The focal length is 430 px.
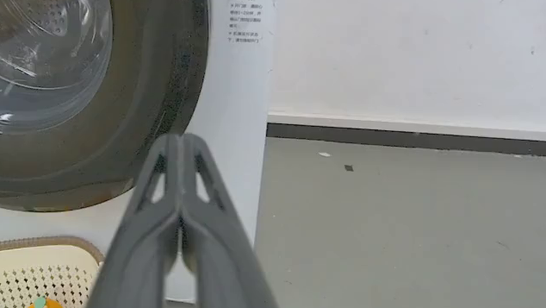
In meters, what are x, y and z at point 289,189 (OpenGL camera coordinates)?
(0.032, -0.075, -0.949)

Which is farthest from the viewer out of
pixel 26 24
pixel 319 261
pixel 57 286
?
pixel 319 261

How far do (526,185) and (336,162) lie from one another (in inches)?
15.44

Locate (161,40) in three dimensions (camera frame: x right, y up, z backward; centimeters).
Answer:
(-9.8, 10.2, -36.4)

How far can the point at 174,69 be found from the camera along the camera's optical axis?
1.231 feet

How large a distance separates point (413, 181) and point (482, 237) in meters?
0.17

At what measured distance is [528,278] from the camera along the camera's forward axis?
820 mm

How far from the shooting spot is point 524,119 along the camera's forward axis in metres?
1.07

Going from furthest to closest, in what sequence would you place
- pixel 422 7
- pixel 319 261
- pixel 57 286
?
1. pixel 422 7
2. pixel 319 261
3. pixel 57 286

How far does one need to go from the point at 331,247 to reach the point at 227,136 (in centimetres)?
42.8

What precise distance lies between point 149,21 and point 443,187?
81.5cm

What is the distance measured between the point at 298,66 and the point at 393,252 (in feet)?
1.39

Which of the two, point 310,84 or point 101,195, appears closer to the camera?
point 101,195

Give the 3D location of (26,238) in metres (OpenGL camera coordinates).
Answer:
(-0.342, -0.122, -0.544)

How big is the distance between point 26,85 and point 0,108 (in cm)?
4.8

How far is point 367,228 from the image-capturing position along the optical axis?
2.884ft

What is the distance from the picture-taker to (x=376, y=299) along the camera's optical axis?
2.445 ft

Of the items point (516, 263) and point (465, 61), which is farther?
point (465, 61)

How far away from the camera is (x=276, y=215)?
87.7cm

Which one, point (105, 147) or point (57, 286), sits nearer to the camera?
point (105, 147)

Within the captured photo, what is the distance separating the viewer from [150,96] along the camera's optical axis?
397 mm

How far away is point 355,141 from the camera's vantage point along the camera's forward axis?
1100 millimetres

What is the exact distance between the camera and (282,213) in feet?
2.90
